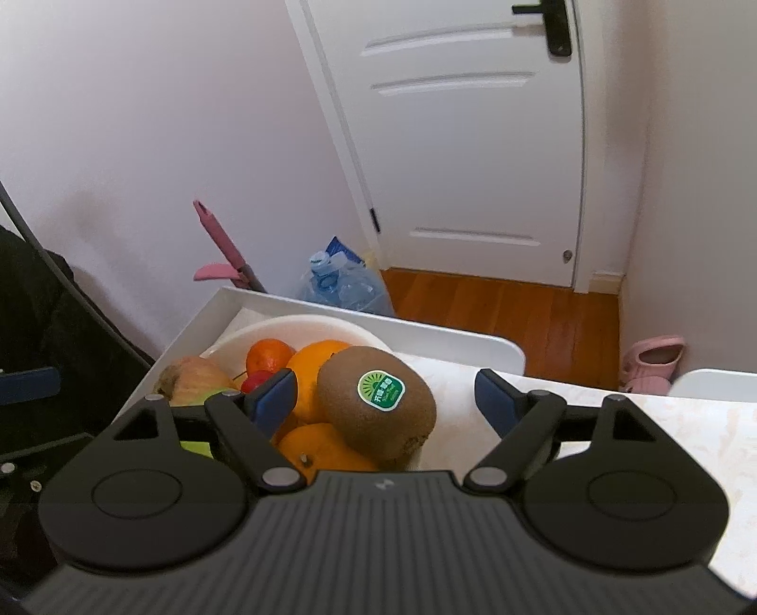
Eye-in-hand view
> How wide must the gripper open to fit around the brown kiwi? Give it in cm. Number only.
6.1
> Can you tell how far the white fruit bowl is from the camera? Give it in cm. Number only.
25.5
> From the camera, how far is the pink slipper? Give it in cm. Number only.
45.7
